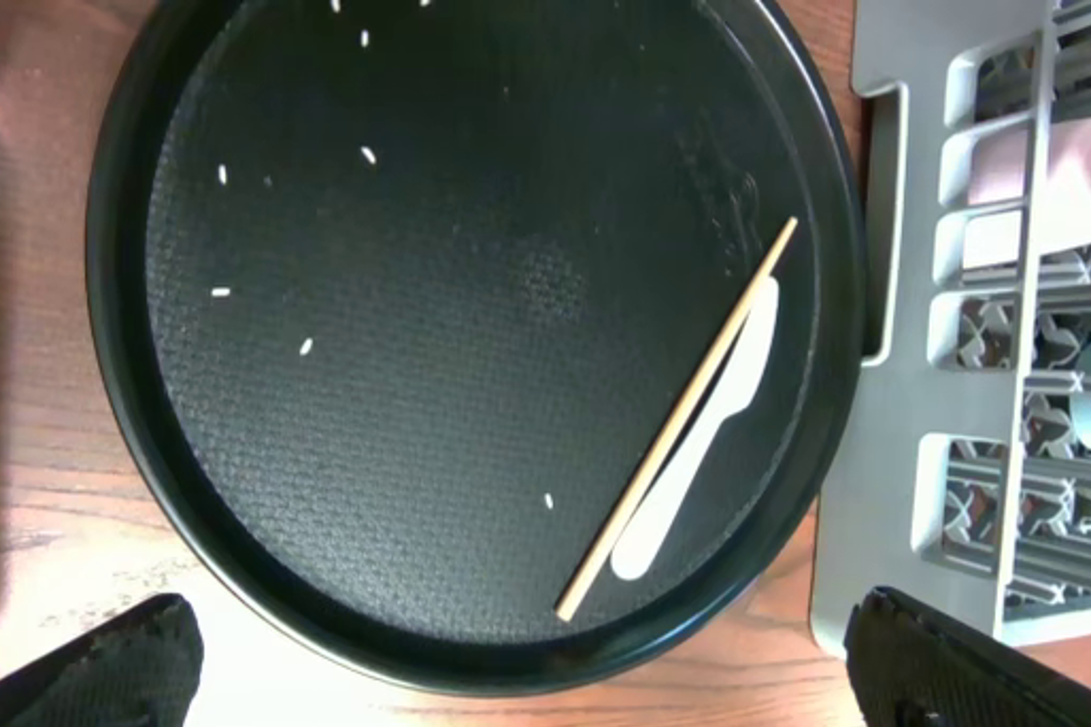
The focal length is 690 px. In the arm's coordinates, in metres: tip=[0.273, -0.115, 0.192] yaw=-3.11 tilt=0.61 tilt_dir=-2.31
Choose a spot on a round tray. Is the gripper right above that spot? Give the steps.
Round tray: pixel (447, 198)
Spot straight below the gripper: (305, 452)
Gap right in the image ≈ 0.059 m
Gap up in the image ≈ 0.105 m
Image right, in the arm's axes = (cos(yaw), sin(yaw)) = (cos(-3.11), sin(-3.11)) = (-1.000, -0.032)
Image up, in the arm's axes = (-sin(yaw), cos(yaw)) = (0.032, -1.000)
Move = gap right × image right + gap up × image up = 0.059 × (-1.000, -0.032) + 0.105 × (0.032, -1.000) = (-0.056, -0.107) m
New position = tip + move = (0.273, -0.115) + (-0.056, -0.107) = (0.217, -0.222) m
Length of the move = √((-0.056)² + (-0.107)²) = 0.121 m
Lined up (within 0.02 m)? 0.121 ≥ 0.02, so no
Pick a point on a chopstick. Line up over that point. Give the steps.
Chopstick: pixel (675, 426)
Spot straight below the gripper: (305, 452)
Gap right in the image ≈ 0.176 m
Gap up in the image ≈ 0.004 m
Image right, in the arm's axes = (cos(yaw), sin(yaw)) = (cos(-3.11), sin(-3.11)) = (-1.000, -0.032)
Image up, in the arm's axes = (-sin(yaw), cos(yaw)) = (0.032, -1.000)
Move = gap right × image right + gap up × image up = 0.176 × (-1.000, -0.032) + 0.004 × (0.032, -1.000) = (-0.176, -0.010) m
New position = tip + move = (0.273, -0.115) + (-0.176, -0.010) = (0.097, -0.125) m
Length of the move = √((-0.176)² + (-0.010)²) = 0.176 m
Lined up to begin with (within 0.02 m)? 0.176 ≥ 0.02, so no
